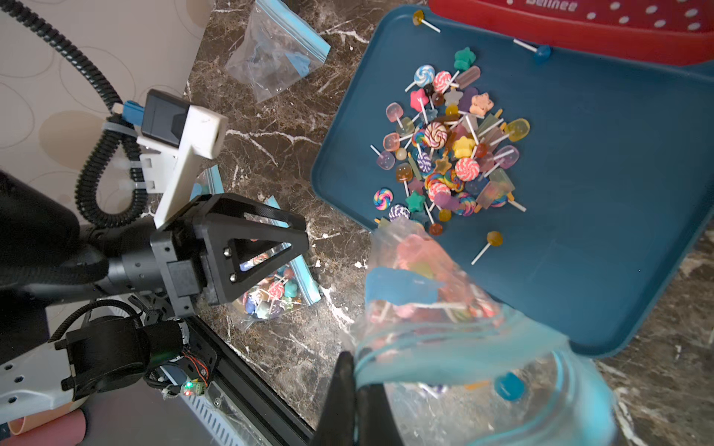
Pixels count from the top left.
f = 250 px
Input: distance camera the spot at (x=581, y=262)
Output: 242 millimeters or so.
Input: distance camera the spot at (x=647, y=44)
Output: 219 millimeters or so.
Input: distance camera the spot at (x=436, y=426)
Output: 284 millimeters or so.
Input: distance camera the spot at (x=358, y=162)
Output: 345 millimeters or so.
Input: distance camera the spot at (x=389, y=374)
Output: 82 millimeters or so.
